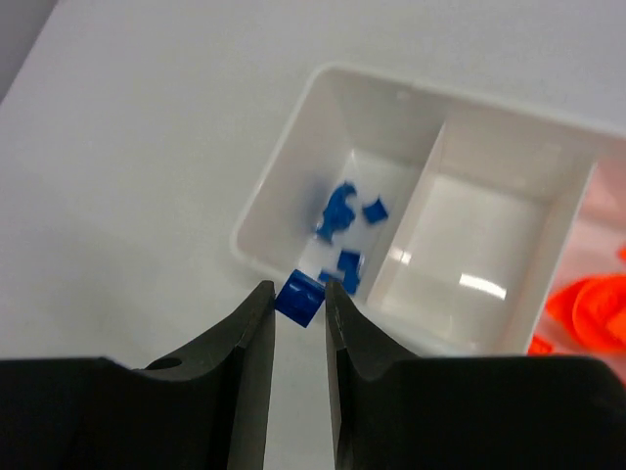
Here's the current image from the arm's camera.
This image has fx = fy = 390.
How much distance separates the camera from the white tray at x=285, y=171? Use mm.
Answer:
Roughly 257 millimetres.
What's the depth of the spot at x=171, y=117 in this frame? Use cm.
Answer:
Depth: 39.7 centimetres.
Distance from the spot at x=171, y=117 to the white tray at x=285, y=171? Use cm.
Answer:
Close to 20.7 centimetres.
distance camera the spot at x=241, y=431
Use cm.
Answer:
Around 8.1 centimetres.
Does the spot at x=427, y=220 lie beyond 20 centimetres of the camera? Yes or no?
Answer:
yes
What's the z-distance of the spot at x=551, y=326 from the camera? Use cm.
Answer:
25.5 centimetres or so.
